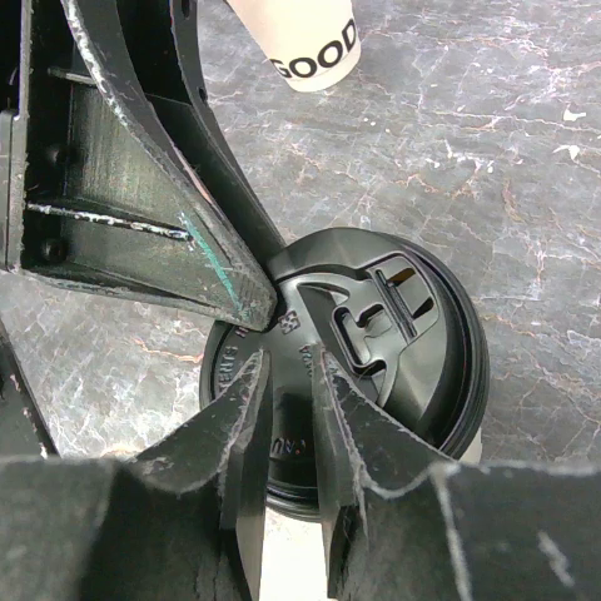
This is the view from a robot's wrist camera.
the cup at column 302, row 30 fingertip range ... 11 in
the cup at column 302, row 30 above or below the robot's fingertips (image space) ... above
